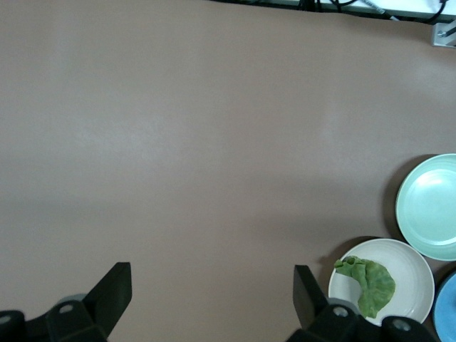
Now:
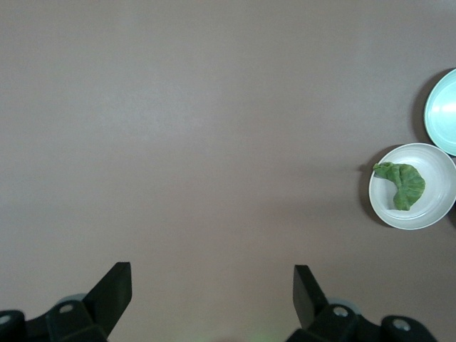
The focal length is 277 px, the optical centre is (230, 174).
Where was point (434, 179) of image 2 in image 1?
[405, 280]
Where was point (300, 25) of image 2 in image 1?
[259, 88]
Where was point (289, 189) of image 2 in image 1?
[234, 279]
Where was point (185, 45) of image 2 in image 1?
[122, 98]
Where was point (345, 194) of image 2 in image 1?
hidden
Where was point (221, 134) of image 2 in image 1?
[157, 206]
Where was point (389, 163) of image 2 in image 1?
[354, 258]
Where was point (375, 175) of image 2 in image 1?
[337, 272]
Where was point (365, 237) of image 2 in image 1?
out of view
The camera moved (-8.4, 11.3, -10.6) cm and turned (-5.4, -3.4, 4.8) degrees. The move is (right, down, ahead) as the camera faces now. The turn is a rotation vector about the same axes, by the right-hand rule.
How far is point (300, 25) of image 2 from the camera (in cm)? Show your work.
Same point in image 1: (259, 88)
Lens distortion: small
With the camera's turn undone = (259, 88) rotated by (5.4, 3.4, -4.8) degrees = (268, 55)
Disparity in x = 268 − 300 = -32 px
Pixels from centre = 268 − 230 = 38 px
Depth = (focal length × move right − pixels from centre × move ahead) / disparity = (277 × (-8.4) − 38 × (-10.6)) / (-32) = (-2326.8 − (-402.8)) / (-32) = -1924 / (-32) = 60.1 cm
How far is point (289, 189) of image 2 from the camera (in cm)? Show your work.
Same point in image 1: (234, 279)
Lens distortion: small
With the camera's turn undone = (234, 279) rotated by (5.4, 3.4, -4.8) degrees = (258, 249)
Disparity in y = 249 − 189 = 60 px
Pixels from centre = 249 − 174 = 75 px
Depth = (focal length × move down − pixels from centre × move ahead) / disparity = (277 × 11.3 − 75 × (-10.6)) / 60 = (3130.1 − (-795)) / 60 = 3925.1 / 60 = 65.4 cm
